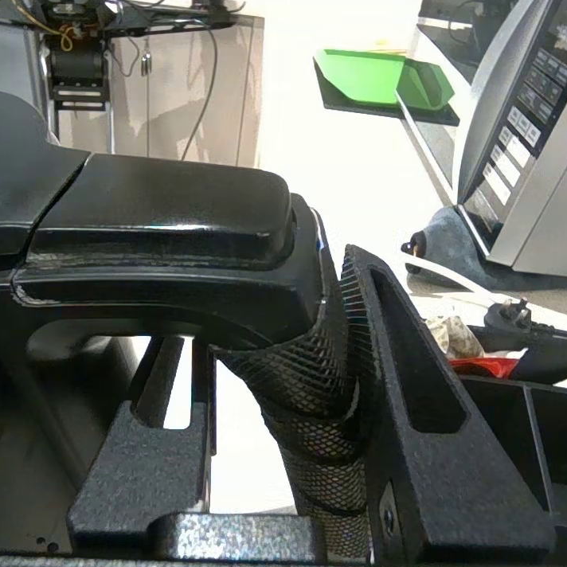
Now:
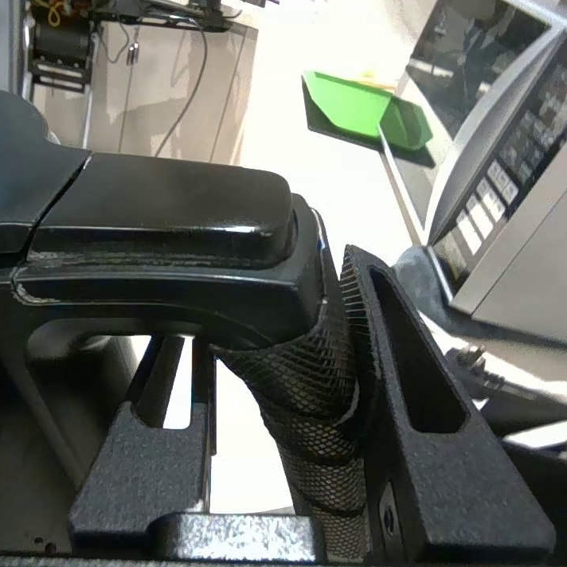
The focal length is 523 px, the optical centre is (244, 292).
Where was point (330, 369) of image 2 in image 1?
on the gripper
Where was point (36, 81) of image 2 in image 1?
[59, 107]
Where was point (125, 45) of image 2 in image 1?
[137, 57]
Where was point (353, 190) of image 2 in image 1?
[377, 161]
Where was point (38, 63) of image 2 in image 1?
[58, 89]
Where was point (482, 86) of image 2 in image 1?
[494, 31]
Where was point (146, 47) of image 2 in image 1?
[158, 55]
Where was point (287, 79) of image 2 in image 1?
[299, 62]
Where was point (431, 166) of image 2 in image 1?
[454, 123]
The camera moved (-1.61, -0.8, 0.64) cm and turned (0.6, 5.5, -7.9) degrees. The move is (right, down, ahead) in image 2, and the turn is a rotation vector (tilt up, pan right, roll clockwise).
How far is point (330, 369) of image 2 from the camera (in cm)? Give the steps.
In image 1: it moves with the camera, so can't triangulate
Estimated depth ≈ 8.8 cm
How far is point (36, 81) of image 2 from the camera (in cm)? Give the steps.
In image 1: (59, 107)
Lens distortion: small
Corrected for the turn = (59, 107) rotated by (-0.6, -5.5, 7.9) degrees = (30, 78)
Parallax in x = 30 - 36 = -6 px, too small to triangulate
Estimated depth ≈ 118.0 cm
